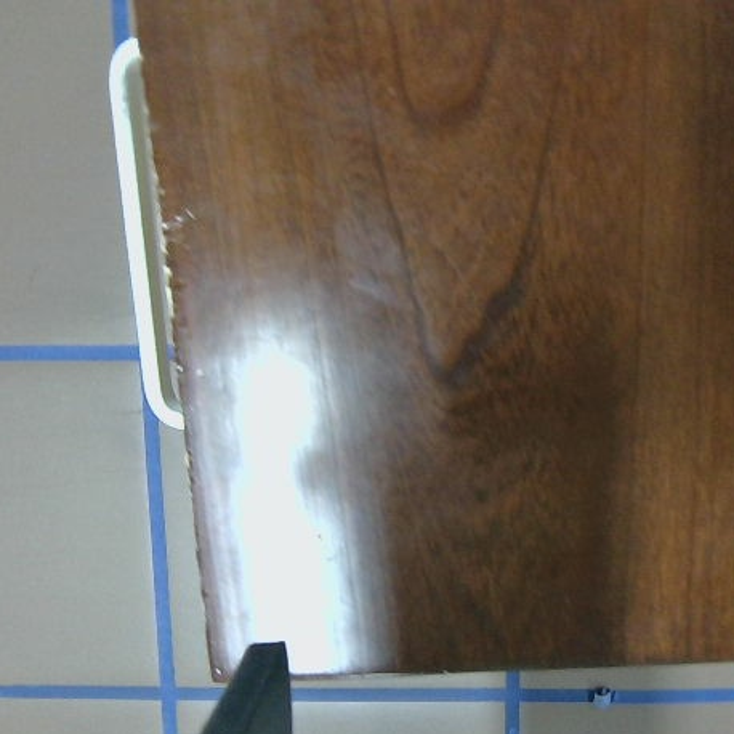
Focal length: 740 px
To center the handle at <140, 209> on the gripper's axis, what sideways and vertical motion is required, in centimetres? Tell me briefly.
Go 16.0 centimetres to the left and 11.9 centimetres up.
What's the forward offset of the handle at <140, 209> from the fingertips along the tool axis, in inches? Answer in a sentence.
The axial distance from the jaws to the handle at <140, 209> is 7.9 inches.
